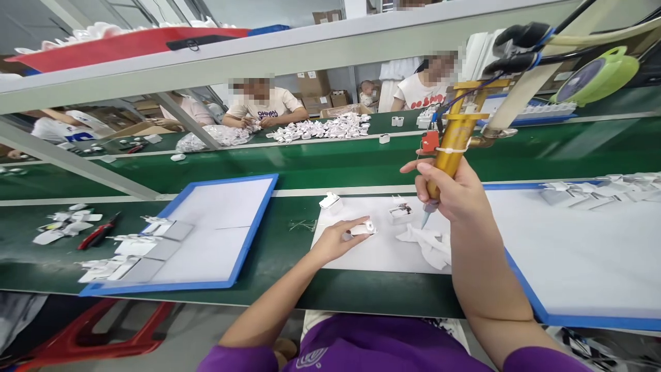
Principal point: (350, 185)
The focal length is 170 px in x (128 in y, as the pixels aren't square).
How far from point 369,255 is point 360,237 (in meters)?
0.075

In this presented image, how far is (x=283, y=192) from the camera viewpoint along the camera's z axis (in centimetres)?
56.9

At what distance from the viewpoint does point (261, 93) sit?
3.106 feet

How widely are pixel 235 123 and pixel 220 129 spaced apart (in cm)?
10.3

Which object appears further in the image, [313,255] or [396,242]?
[396,242]

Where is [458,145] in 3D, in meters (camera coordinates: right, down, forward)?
(0.115, -0.056, 0.178)

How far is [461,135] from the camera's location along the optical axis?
0.171m

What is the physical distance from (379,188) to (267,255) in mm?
394

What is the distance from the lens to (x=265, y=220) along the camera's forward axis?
0.507 m

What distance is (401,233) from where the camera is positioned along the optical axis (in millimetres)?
402

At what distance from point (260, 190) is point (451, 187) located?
56.2 centimetres

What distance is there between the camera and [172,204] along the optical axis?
584 mm

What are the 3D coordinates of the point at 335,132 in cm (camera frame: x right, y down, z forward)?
(-7.4, -35.9, 85.9)

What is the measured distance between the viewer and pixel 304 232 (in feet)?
1.473

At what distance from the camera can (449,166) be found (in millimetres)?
196

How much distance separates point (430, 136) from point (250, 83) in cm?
113.6

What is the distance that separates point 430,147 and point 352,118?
89.5 cm

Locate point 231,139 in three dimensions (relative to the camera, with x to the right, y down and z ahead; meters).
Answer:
(-0.662, -0.340, 0.939)

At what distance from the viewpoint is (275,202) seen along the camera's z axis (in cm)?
54.8
